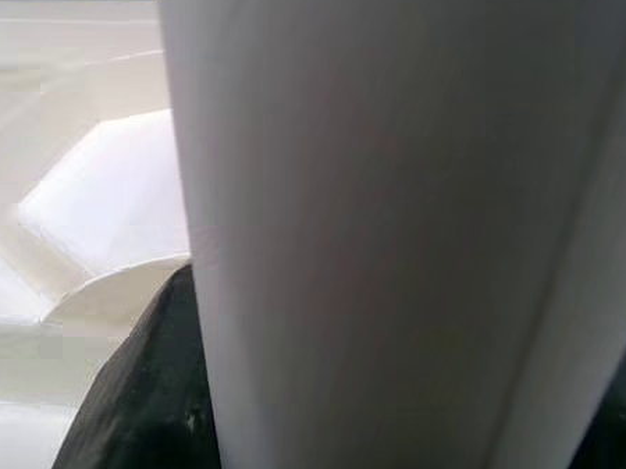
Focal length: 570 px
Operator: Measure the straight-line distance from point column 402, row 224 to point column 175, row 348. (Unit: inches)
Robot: Approx. 1.2 in.
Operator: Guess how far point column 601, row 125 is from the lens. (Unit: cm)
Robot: Approx. 5.2 cm.
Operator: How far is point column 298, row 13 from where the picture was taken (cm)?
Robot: Approx. 4.8 cm.
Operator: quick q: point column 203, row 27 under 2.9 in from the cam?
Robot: Yes.
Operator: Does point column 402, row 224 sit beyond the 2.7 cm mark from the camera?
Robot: Yes.
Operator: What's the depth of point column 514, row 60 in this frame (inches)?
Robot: Approx. 1.8 in.
